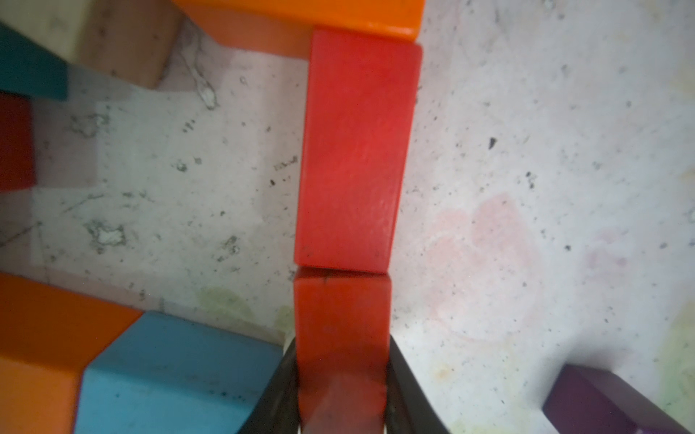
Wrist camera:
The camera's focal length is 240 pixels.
Measured sideways from the fingers, the position of the purple cube at pixel <592, 403> is 4.3 inches right.
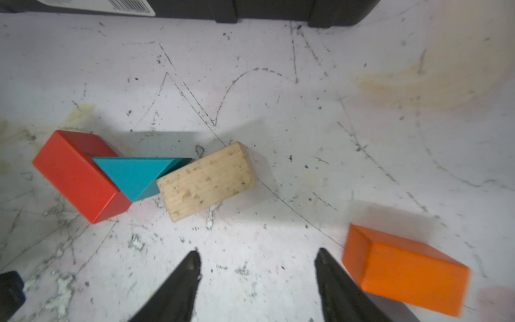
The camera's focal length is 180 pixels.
Measured sideways from the fingers, the position of the red block at pixel <65, 162> is 5.1 inches left.
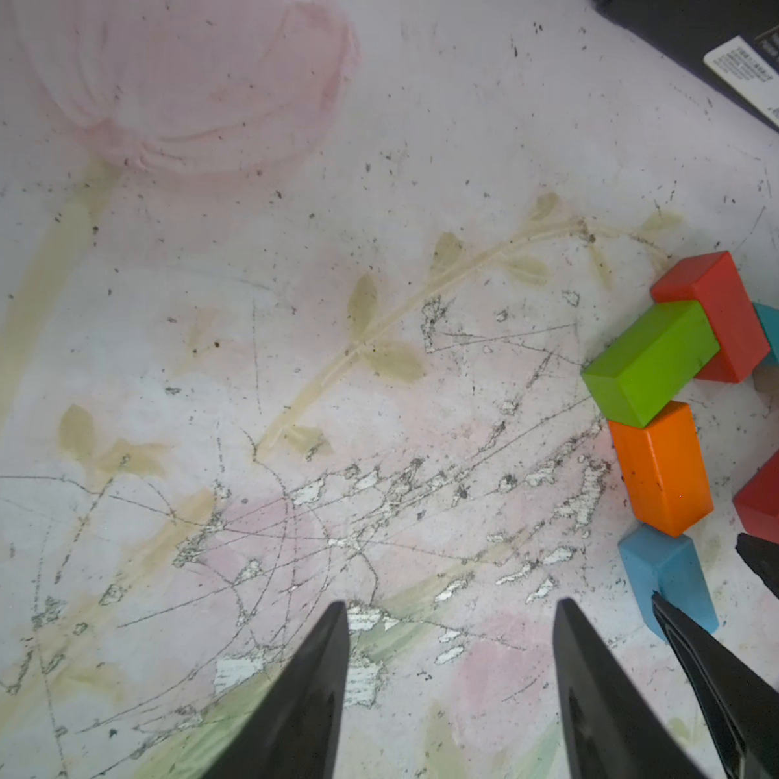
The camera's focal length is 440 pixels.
Measured sideways from the fingers, the position of the green brick at pixel <657, 355> is 3.9 inches right.
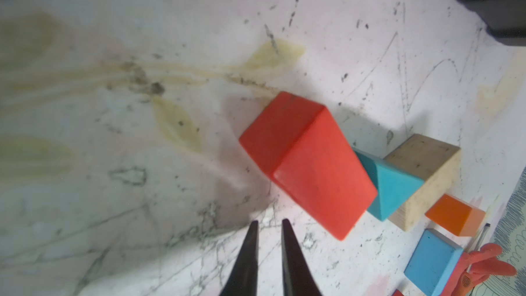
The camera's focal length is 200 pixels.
Measured sideways from the fingers, the position of the red block at pixel <296, 145> is 0.3 inches right.
